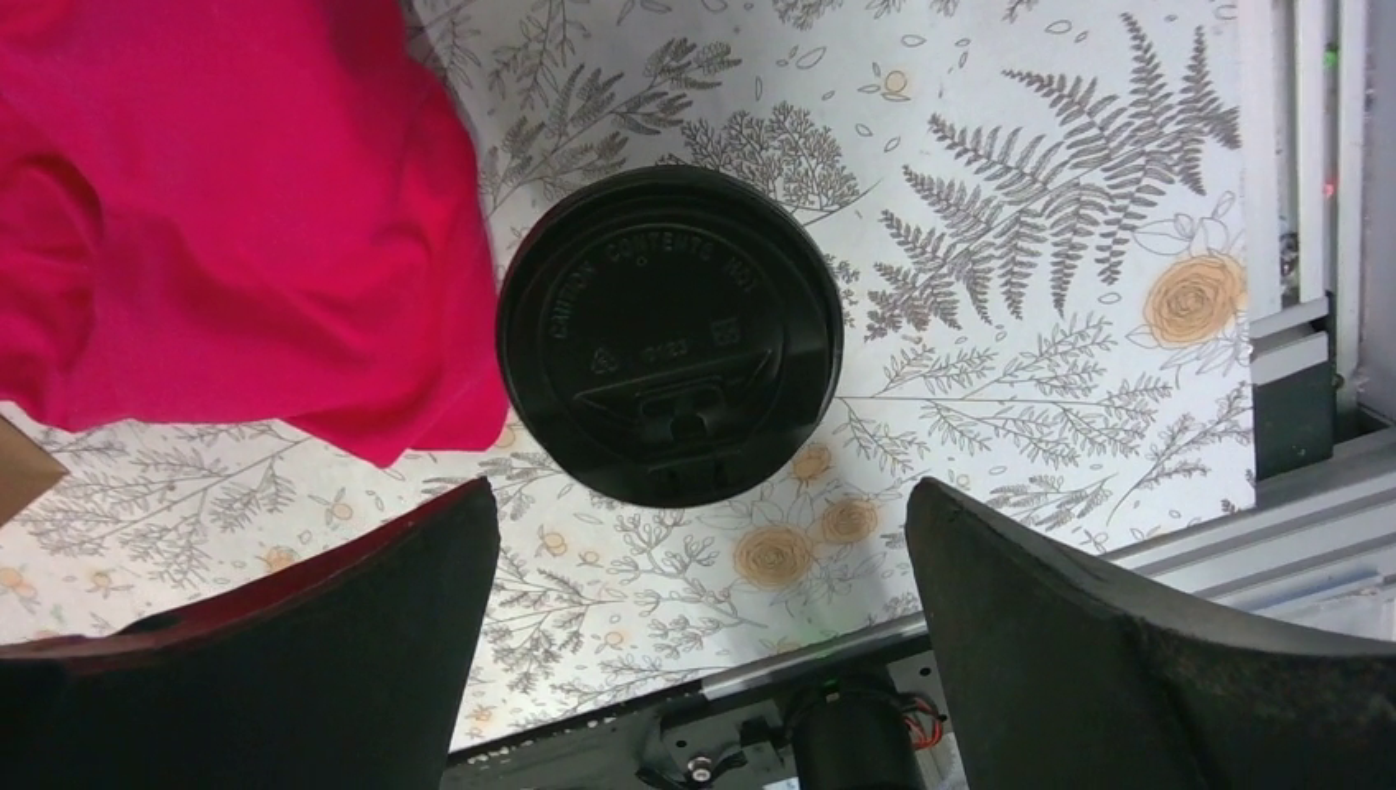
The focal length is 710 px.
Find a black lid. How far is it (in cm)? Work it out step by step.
Pixel: (670, 320)
Endpoints: (546, 213), (790, 456)
Size in pixels = sqrt((790 - 546)^2 + (456 - 213)^2) = 344 px
Physical size: about 8.4 cm
Distance from the camera = focal length * physical size / size in pixels = 710 * 8.4 / 344 = 17.3 cm
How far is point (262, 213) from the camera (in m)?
0.237
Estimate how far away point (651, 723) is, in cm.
40.3
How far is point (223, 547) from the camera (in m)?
0.341
